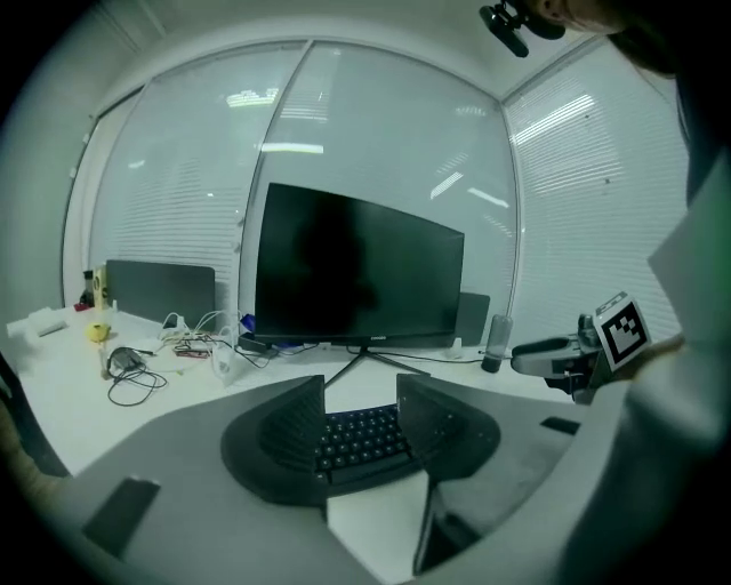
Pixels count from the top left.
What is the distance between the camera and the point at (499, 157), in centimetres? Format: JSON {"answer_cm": 66.9}
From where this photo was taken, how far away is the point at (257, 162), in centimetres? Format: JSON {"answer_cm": 48.9}
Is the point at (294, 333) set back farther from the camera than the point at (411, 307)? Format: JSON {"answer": false}
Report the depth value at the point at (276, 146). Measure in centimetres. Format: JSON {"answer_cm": 50.4}
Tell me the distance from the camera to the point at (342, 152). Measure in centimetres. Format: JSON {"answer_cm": 55.0}
